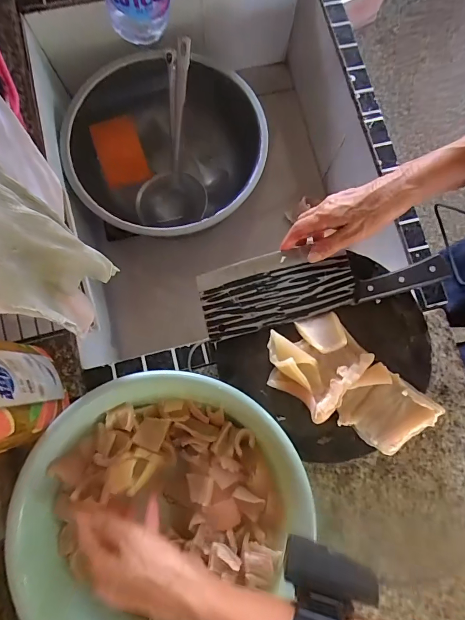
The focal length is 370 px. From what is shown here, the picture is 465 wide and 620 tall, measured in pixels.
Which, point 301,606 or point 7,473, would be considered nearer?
point 301,606

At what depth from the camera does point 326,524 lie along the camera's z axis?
44.5cm

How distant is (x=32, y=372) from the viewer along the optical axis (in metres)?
0.38

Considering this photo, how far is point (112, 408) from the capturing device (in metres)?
0.41

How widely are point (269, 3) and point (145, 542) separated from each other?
0.79 metres

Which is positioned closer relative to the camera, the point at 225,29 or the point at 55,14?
the point at 55,14

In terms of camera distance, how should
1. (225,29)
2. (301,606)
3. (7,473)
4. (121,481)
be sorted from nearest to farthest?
(301,606) → (121,481) → (7,473) → (225,29)

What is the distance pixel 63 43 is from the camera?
0.61 meters

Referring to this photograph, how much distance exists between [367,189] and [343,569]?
341 mm

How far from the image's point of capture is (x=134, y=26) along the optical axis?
39.5 cm

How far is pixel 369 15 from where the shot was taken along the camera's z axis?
1090 millimetres

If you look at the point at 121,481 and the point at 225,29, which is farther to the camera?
the point at 225,29

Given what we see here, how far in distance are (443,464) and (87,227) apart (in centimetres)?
65.4

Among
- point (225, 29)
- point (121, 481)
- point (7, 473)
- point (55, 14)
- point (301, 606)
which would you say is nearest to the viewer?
point (301, 606)

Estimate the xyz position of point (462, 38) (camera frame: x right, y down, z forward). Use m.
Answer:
(0.733, -0.865, 1.170)

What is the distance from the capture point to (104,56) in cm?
63.5

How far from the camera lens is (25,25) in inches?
22.24

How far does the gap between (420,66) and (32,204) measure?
1.37m

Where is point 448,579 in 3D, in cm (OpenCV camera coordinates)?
(26.0, 32.5, 44.3)

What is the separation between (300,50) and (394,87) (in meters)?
0.72

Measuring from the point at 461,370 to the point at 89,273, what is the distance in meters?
0.47

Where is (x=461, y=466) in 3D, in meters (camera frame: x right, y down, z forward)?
(0.289, 0.197, 0.463)

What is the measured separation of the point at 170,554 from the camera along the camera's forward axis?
29.9 centimetres
